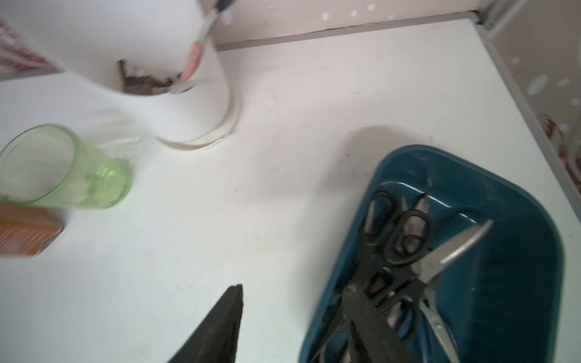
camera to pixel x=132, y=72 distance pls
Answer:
roughly 0.209 m
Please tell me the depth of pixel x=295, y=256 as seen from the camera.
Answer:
roughly 0.229 m
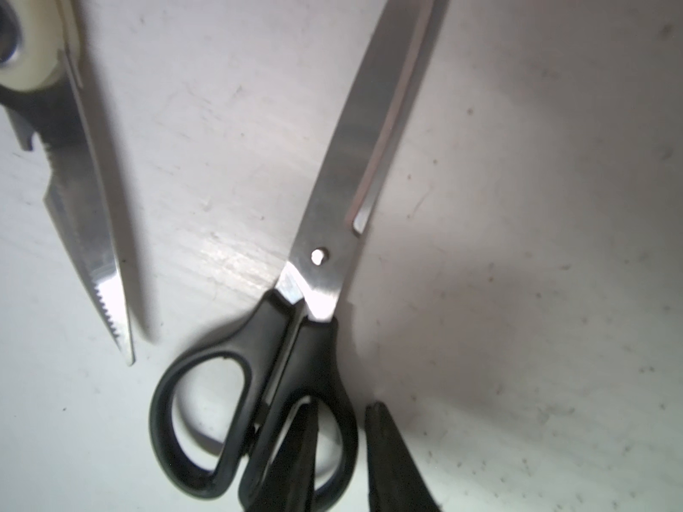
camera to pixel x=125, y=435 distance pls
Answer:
roughly 0.100 m
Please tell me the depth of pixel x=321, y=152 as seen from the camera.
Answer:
roughly 0.073 m
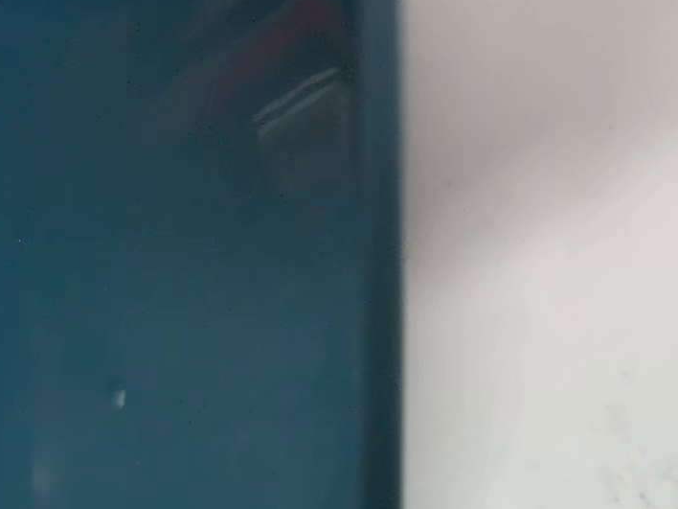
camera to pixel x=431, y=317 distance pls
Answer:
roughly 0.153 m
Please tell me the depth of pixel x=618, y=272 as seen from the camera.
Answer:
roughly 0.144 m
